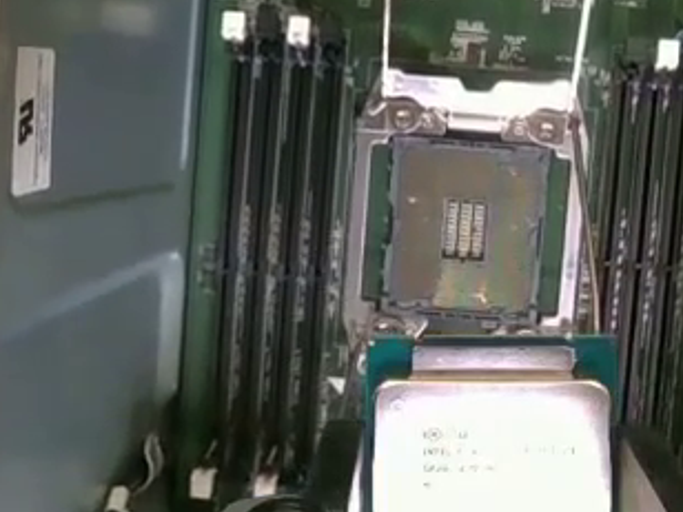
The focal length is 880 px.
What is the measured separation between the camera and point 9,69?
17.1 centimetres

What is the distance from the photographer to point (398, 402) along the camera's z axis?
0.155 meters

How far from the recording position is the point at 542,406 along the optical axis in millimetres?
152

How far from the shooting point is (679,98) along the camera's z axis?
26.9 centimetres

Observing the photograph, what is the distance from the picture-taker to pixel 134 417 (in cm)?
27.9

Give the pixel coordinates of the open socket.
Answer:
(466, 224)

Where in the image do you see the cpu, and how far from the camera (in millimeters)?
(488, 490), 154 millimeters

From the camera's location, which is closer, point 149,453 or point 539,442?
point 539,442

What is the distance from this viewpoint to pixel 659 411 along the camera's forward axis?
287 mm

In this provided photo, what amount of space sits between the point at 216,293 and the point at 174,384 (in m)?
0.034

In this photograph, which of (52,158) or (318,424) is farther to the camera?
(318,424)

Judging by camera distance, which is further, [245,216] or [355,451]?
[245,216]

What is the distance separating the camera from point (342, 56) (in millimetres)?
279

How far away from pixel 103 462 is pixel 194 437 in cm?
5.2

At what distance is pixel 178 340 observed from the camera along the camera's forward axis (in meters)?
0.302

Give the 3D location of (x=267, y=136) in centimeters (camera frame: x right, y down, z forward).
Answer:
(-2.4, -3.9, 28.9)

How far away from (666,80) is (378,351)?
0.157 metres

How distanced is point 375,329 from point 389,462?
5.32 inches

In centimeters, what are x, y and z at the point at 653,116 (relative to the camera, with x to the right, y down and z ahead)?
(10.1, -4.5, 27.3)
